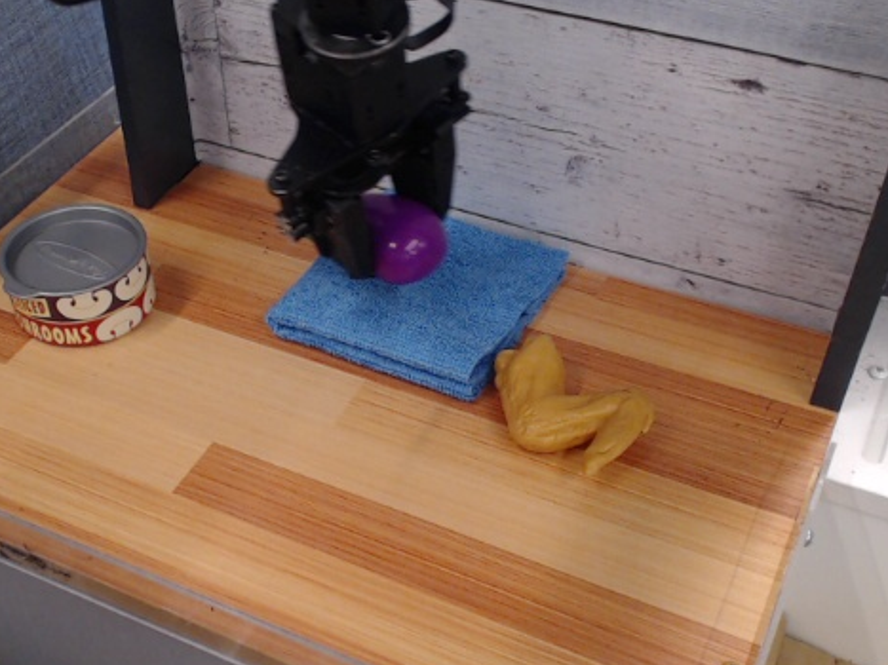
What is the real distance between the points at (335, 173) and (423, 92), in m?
0.048
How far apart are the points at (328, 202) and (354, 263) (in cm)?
3.7
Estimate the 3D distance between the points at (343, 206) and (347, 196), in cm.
0.4
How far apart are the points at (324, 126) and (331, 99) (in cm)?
1.7
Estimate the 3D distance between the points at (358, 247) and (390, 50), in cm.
8.9
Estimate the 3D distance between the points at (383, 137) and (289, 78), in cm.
4.5
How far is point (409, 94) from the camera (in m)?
0.463
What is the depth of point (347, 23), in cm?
41.1
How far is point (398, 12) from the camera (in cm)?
42.1
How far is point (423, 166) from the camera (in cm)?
49.2
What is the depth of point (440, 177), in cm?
49.0
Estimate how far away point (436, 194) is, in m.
0.499
